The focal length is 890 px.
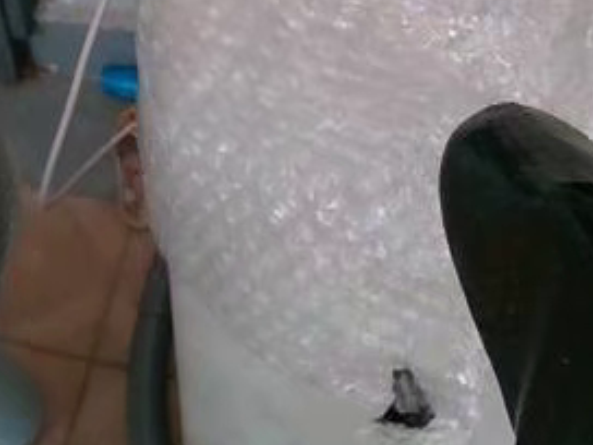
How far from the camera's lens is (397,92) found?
25.3cm

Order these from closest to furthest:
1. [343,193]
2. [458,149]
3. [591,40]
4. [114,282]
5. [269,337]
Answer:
[458,149]
[591,40]
[343,193]
[269,337]
[114,282]

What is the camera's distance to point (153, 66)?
31.1 cm

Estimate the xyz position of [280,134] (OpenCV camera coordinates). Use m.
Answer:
(-0.006, -0.028, 0.277)

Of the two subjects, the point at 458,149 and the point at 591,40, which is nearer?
the point at 458,149

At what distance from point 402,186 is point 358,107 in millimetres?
30

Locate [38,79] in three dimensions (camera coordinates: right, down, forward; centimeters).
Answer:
(-31.5, -17.2, 104.0)

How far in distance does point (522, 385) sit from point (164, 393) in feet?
2.71

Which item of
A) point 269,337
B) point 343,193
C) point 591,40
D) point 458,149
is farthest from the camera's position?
point 269,337

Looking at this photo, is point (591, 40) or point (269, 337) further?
point (269, 337)

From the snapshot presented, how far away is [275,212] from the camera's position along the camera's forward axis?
0.30 m

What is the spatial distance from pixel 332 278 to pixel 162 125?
8.4 cm

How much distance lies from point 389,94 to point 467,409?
5.32 inches

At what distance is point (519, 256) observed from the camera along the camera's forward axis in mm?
89

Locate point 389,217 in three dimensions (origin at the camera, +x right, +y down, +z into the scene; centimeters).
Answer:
(2.8, -0.2, 28.5)

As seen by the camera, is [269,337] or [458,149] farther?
[269,337]

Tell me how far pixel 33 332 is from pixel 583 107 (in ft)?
2.50

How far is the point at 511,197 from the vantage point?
9.1 cm

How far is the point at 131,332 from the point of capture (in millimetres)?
918

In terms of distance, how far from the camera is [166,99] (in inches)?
12.30

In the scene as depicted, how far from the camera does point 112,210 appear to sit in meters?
0.96

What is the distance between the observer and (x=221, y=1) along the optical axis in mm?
256

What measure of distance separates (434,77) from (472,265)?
0.15 metres
